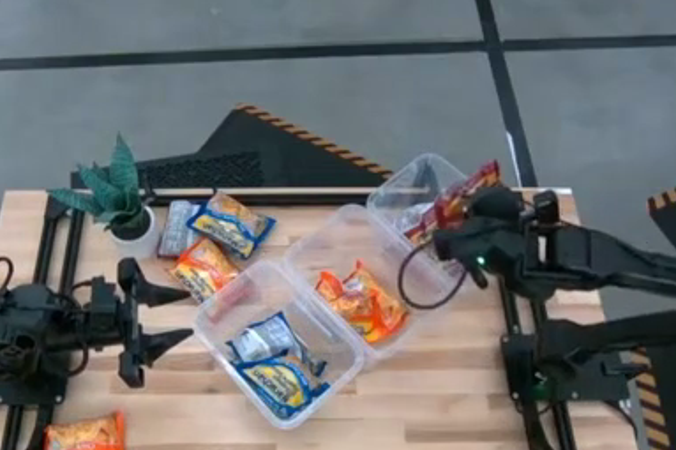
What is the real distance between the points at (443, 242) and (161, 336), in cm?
42.7
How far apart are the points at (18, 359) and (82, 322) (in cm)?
20.3
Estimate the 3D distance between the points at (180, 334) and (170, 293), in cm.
6.6
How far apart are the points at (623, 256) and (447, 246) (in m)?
0.227
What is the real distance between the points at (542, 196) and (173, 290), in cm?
54.1
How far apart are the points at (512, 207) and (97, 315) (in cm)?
57.2
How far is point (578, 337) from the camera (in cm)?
88.2
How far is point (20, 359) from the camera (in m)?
0.897
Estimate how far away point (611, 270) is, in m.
0.670
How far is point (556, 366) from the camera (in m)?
0.904
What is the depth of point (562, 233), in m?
0.693
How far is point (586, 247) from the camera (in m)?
0.679
